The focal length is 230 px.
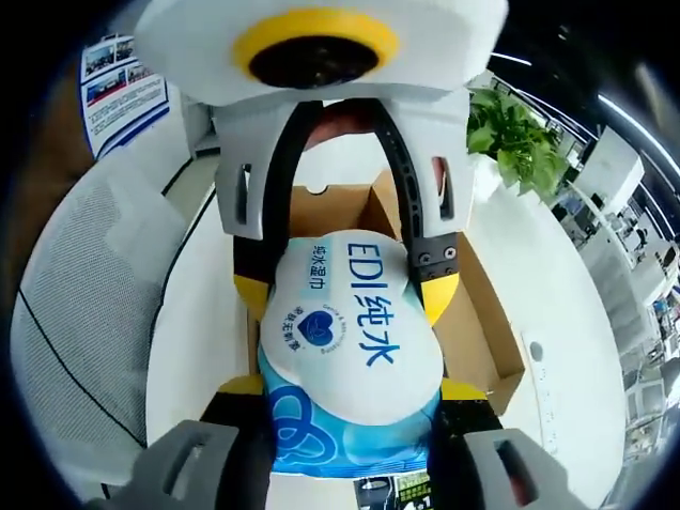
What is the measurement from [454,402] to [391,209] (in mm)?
245

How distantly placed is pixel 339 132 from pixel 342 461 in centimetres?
13.8

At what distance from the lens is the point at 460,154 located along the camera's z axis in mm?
68

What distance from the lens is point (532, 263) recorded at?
0.393 metres

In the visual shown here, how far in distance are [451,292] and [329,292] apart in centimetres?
5.9

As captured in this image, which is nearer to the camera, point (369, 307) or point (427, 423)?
point (427, 423)

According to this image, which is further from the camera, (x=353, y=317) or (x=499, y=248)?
(x=499, y=248)

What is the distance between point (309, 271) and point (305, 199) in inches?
8.51

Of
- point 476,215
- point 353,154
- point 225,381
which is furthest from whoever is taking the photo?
point 353,154

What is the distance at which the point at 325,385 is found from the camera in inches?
2.69

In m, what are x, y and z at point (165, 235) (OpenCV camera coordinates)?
(-0.284, -0.038, 0.285)

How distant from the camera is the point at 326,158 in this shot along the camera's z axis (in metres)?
0.520

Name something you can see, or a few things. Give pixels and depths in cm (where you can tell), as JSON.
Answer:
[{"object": "box", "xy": [479, 308], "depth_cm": 27.1}, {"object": "grey mesh chair", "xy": [83, 287]}, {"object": "potted plant", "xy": [516, 137], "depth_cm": 33.5}]

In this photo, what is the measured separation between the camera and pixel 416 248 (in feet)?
0.295

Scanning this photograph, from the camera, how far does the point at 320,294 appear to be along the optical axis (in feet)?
0.307

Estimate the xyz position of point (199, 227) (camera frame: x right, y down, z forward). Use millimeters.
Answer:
(-245, -53, 338)

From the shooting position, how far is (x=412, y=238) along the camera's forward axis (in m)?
0.088

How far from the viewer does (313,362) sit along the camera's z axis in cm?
7.4
